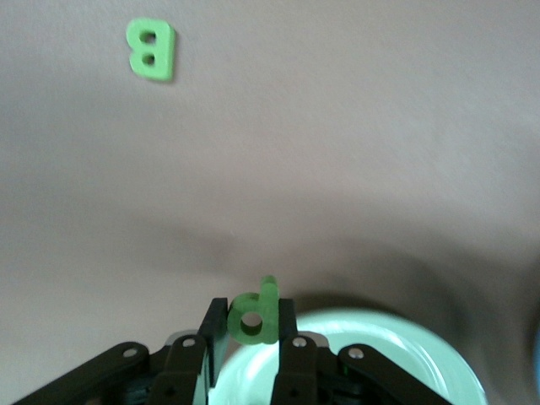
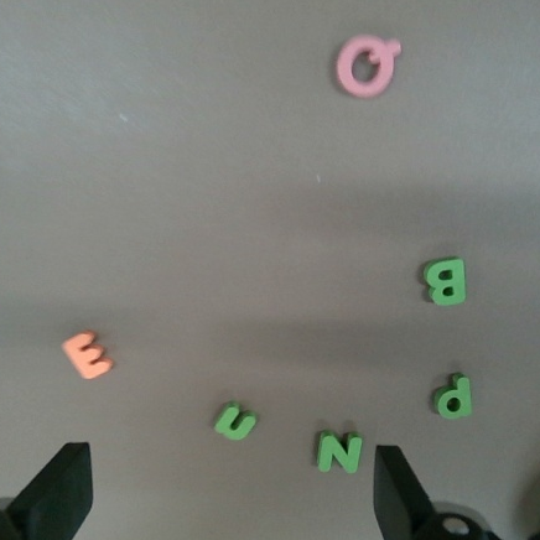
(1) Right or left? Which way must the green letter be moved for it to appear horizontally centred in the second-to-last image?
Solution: right
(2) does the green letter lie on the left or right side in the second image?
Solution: right
